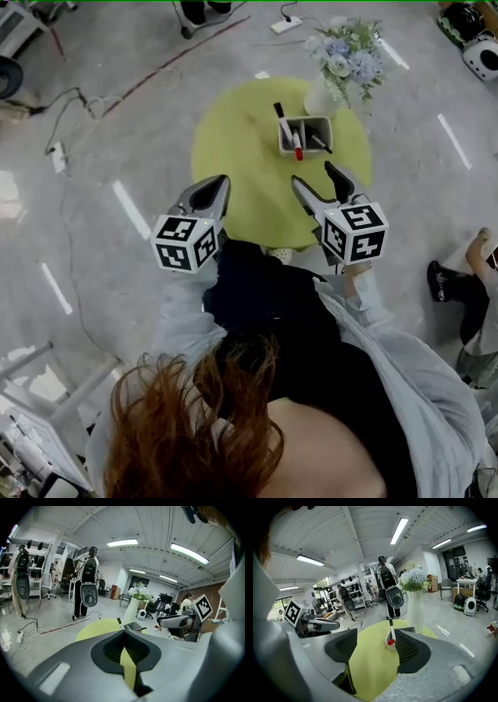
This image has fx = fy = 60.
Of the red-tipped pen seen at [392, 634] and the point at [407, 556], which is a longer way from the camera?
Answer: The point at [407, 556].
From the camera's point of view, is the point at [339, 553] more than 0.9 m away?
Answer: Yes.
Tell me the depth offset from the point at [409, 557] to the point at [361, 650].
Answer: -2.86 m.
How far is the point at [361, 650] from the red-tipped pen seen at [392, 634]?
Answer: 0.18 m.
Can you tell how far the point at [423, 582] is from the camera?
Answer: 0.15 m.
